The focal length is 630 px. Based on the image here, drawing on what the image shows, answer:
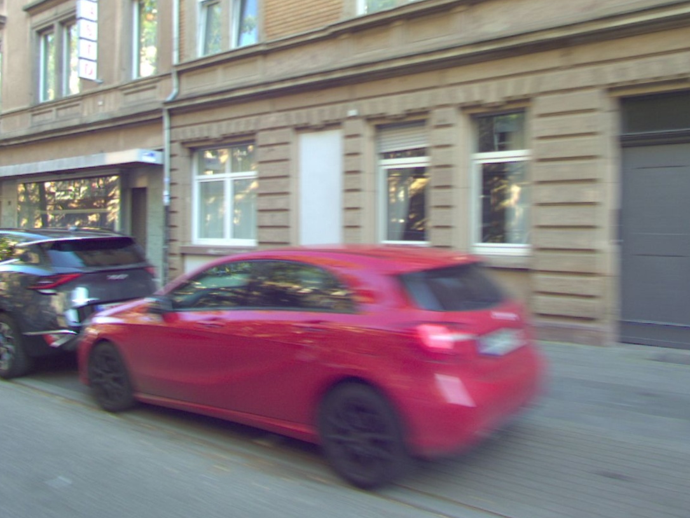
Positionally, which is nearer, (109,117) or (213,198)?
(213,198)

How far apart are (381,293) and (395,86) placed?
6422mm

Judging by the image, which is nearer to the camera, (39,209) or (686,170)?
(686,170)

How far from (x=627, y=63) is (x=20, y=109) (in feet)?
50.3

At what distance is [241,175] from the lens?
40.1 feet

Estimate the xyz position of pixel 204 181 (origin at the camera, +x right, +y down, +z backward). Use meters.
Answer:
(-2.92, -1.56, -12.86)

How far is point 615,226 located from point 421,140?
3.05m

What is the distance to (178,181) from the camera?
42.1 feet

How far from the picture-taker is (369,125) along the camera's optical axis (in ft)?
33.6

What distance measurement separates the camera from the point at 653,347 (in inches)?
323

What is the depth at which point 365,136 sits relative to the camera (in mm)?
10247

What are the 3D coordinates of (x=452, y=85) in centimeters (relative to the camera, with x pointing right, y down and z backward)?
(154, -245, -928)

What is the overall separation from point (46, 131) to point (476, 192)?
465 inches

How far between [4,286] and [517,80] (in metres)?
6.89

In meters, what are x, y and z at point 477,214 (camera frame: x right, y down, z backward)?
(1.92, -0.65, -9.57)

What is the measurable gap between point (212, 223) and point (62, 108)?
5868 mm

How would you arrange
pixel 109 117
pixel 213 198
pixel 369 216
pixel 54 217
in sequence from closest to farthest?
1. pixel 369 216
2. pixel 213 198
3. pixel 109 117
4. pixel 54 217

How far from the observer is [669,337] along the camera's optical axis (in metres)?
8.17

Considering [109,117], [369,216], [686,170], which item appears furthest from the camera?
[109,117]

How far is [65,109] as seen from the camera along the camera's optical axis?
50.5 ft

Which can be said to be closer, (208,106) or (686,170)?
(686,170)

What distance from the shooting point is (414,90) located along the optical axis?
31.5 feet

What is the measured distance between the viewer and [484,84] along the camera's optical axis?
29.6ft
